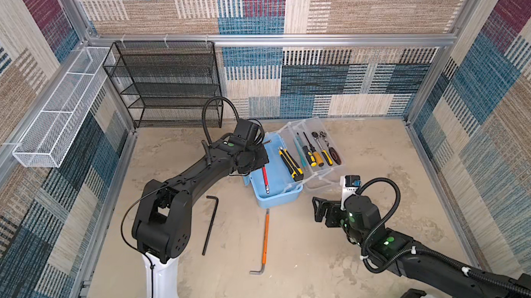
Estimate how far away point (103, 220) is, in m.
1.008
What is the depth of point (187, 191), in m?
0.545
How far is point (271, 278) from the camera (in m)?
0.837
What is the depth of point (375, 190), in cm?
101.8
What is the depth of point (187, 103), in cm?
118.9
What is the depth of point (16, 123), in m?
0.684
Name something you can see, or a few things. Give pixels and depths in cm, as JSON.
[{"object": "black mesh shelf rack", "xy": [162, 83], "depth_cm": 112.6}, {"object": "white wire mesh basket", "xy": [49, 136], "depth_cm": 72.7}]
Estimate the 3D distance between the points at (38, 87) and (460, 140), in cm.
127.3
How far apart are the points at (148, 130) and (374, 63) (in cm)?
93.8
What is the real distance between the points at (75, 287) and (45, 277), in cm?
13.4
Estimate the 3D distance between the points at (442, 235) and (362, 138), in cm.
44.2
